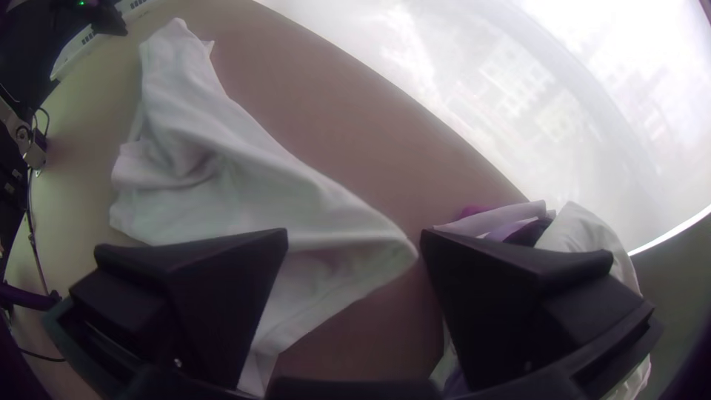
Input: closer to camera: the point at <235, 153> or the point at <362, 25>?
Output: The point at <235, 153>.
Input: I'd like to know which is nearer the camera: the point at <369, 297> or the point at <512, 20>.
Output: The point at <369, 297>.
Input: Estimate the real-world distance between the point at <328, 285> and the point at <425, 25>.
Output: 530 mm.
Input: Please report the distance between the lens and the point at <328, 285>.
Output: 270 mm.
Input: So which is further, the point at <152, 166> or the point at <425, 25>?
Output: The point at <425, 25>.
Input: The point at <152, 166> is how far from the point at <369, 297>?
Output: 339 mm.
